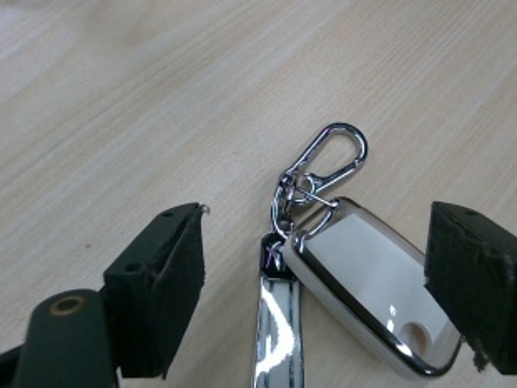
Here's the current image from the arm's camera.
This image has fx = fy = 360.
What length does the white key fob at column 353, row 260 have?
A. 28.2 centimeters
B. 13.6 centimeters
C. 6.6 centimeters
D. 3.2 centimeters
C. 6.6 centimeters
What's the depth of the white key fob at column 353, row 260 in this frame?
A. 25.6 centimeters
B. 17.8 centimeters
C. 8.6 centimeters
D. 12.4 centimeters
D. 12.4 centimeters
